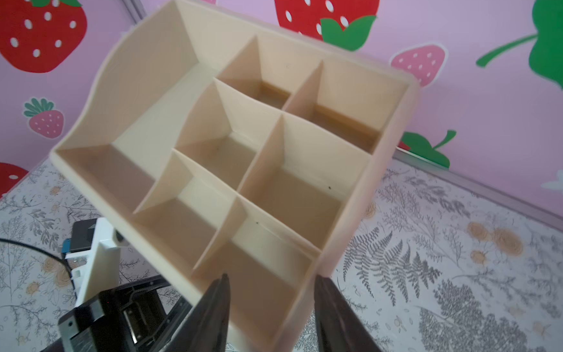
the spot at <423, 304> vs the spot at <494, 191> farther:
The spot at <494, 191>.
line length the spot at <494, 191> to the spot at <482, 105>:
16 cm.
estimated 3D distance, the spot at <468, 114> to the spot at <520, 291>:
25 cm.
